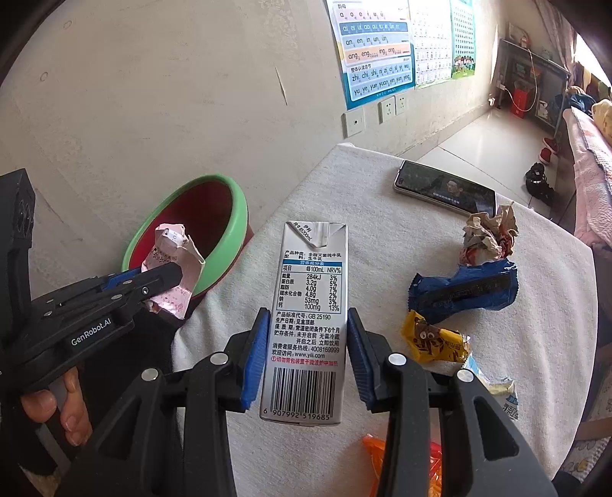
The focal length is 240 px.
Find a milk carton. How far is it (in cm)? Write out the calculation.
Location: (309, 317)
Endpoints: (270, 320), (346, 326)
Size in the image = √((346 − 270)² + (326 − 320)²) = 76 px
True size ≈ 3.6 cm
Distance from the camera = focal length × true size ÷ size in the image = 240 × 3.6 ÷ 76 = 11.4 cm
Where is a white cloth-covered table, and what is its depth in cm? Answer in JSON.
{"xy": [306, 451], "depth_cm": 16.7}
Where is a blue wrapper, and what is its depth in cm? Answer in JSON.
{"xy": [464, 288], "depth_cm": 17.7}
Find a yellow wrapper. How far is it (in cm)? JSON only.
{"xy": [433, 340], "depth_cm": 17.7}
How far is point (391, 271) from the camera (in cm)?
25.0
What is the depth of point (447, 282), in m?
0.192
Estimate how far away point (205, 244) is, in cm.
49.7
